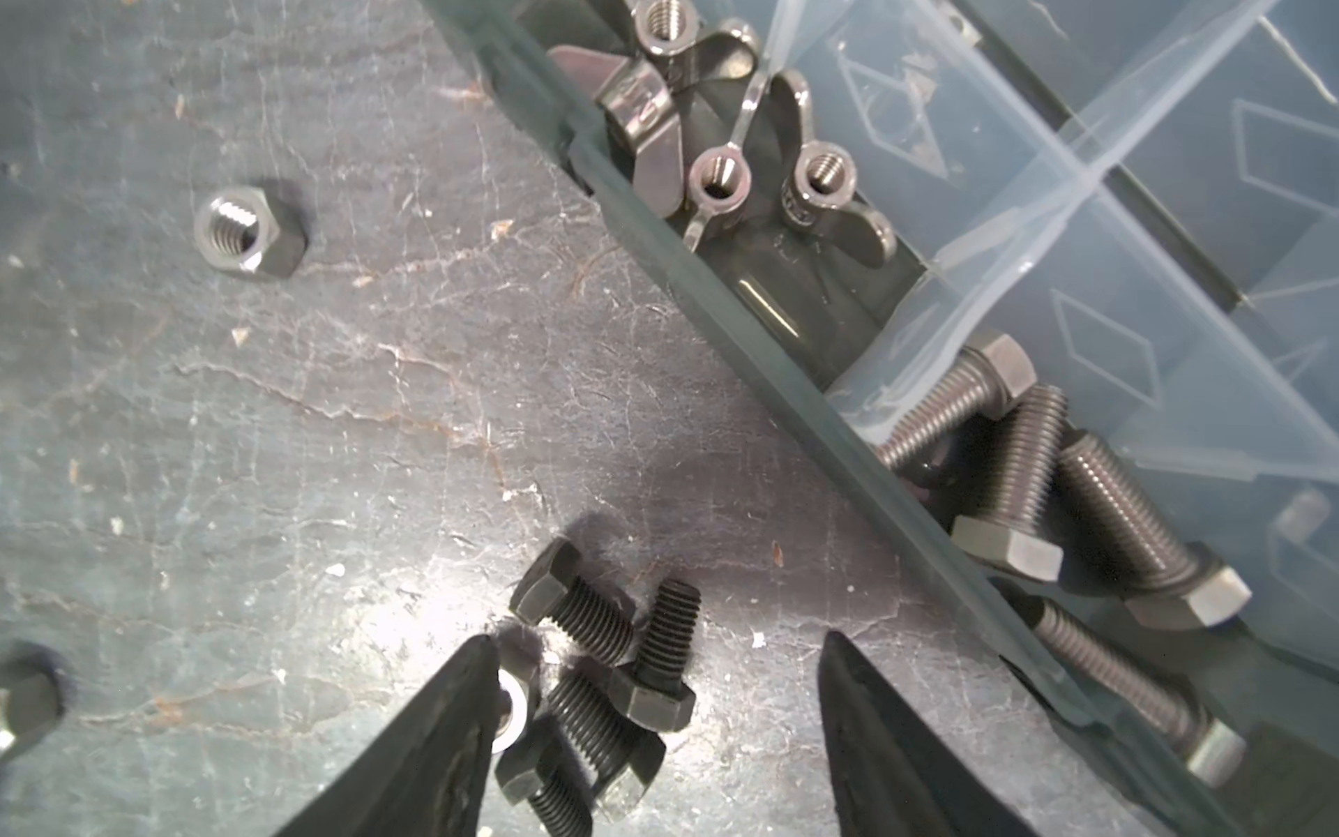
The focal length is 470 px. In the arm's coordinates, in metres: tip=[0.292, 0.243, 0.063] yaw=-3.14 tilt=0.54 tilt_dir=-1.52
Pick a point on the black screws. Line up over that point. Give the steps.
Black screws: pixel (591, 615)
Going straight down, the gripper lands at: (656, 598)
Gap right in the image ≈ -0.018 m
Gap up in the image ≈ -0.003 m
Image right, in the arm's axes = (cos(yaw), sin(yaw)) = (cos(-3.14), sin(-3.14)) = (-1.000, -0.002)
Image up, in the arm's axes = (-sin(yaw), cos(yaw)) = (0.002, -1.000)
Move = gap right · image right + gap up · image up = -0.018 · (-1.000, -0.002) + (-0.003) · (0.002, -1.000) = (0.018, 0.003) m
New position = tip + move = (0.292, 0.243) + (0.018, 0.003) = (0.310, 0.246) m
Length of the move = √(0.018² + 0.003²) = 0.018 m
Already lined up (within 0.02 m)? 0.018 < 0.02, so yes
